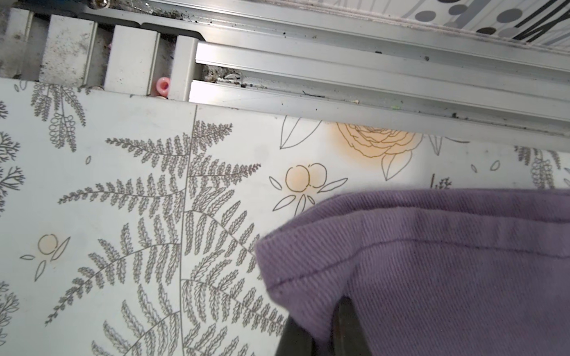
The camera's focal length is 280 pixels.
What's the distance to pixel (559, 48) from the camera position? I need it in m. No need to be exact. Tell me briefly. The estimated depth of pixel (559, 48) from the camera is 0.15 metres.
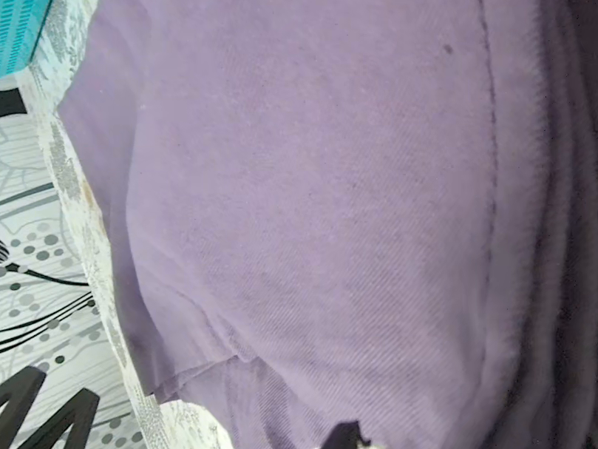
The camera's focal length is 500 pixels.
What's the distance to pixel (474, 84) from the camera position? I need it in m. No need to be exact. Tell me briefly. The estimated depth of pixel (474, 84) from the camera is 0.08 metres.
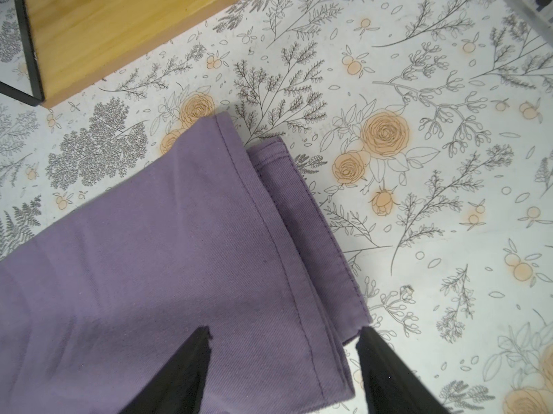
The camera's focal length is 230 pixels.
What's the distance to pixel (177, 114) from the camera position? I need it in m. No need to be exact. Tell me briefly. The estimated depth of pixel (177, 114) from the camera is 0.24 metres.
